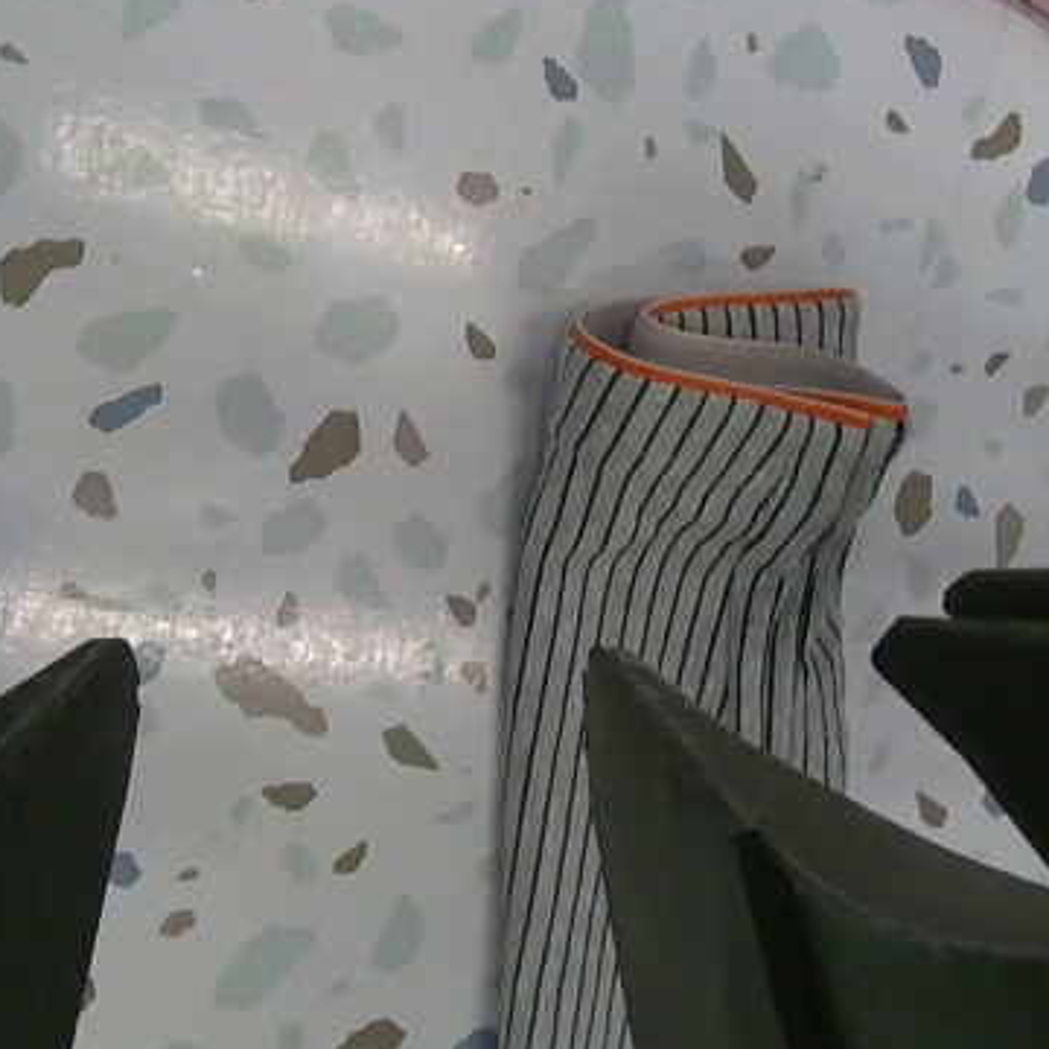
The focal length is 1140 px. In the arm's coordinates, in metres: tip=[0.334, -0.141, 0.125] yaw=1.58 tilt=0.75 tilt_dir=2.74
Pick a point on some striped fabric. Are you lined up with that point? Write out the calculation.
Striped fabric: pixel (724, 438)
Spot straight below the gripper: (202, 513)
Offset right in the picture ~ 0.107 m
Offset up in the picture ~ 0.018 m
Picture right, in the arm's axes = (cos(yaw), sin(yaw)) = (cos(1.58), sin(1.58)) = (-0.009, 1.000)
Picture up, in the arm's axes = (-sin(yaw), cos(yaw)) = (-1.000, -0.009)
Move = offset right * picture right + offset up * picture up = 0.107 * (-0.009, 1.000) + 0.018 * (-1.000, -0.009) = (-0.019, 0.107) m
Goal = tip + move = (0.334, -0.141) + (-0.019, 0.107) = (0.315, -0.034) m
Length of the move = sqrt((-0.019)**2 + 0.107**2) = 0.109 m
Lined up (within 0.02 m)? 0.109 >= 0.02, so no
